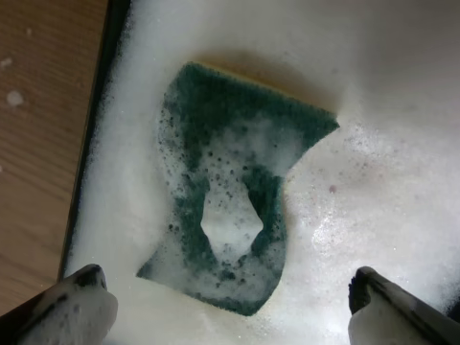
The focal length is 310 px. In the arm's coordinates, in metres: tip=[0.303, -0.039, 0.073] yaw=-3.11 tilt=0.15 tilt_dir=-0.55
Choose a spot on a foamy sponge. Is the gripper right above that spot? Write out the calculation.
Foamy sponge: pixel (239, 129)
Spot straight below the gripper: (239, 206)
Gap right in the image ≈ -0.002 m
Gap up in the image ≈ 0.036 m
Image right, in the arm's axes = (cos(yaw), sin(yaw)) = (cos(-3.11), sin(-3.11)) = (-1.000, -0.032)
Image up, in the arm's axes = (-sin(yaw), cos(yaw)) = (0.032, -1.000)
Move = gap right × image right + gap up × image up = -0.002 × (-1.000, -0.032) + 0.036 × (0.032, -1.000) = (0.003, -0.036) m
Target = tip + move = (0.303, -0.039) + (0.003, -0.036) = (0.306, -0.075) m
Length of the move = √(0.003² + (-0.036)²) = 0.036 m
Lined up (within 0.02 m)? 0.036 ≥ 0.02, so no
